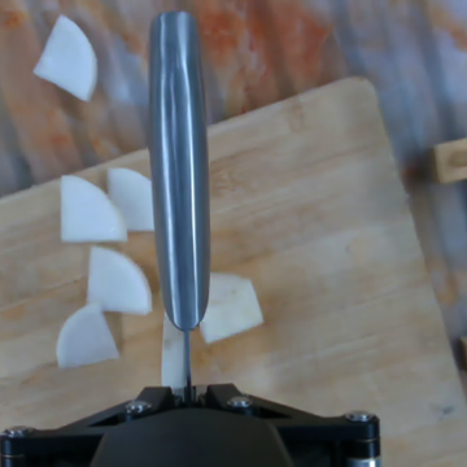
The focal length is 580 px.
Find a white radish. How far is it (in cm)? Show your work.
Location: (66, 66)
Edge pixels: (46, 44), (96, 69)
Size in the image = sqrt((96 - 46)^2 + (69 - 44)^2) = 56 px
Physical size ≈ 3.2 cm
Distance = focal length * physical size / size in the image = 580 * 3.2 / 56 = 33.1 cm
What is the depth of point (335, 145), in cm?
32.1
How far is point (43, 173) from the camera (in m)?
0.347
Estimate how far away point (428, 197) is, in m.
0.338
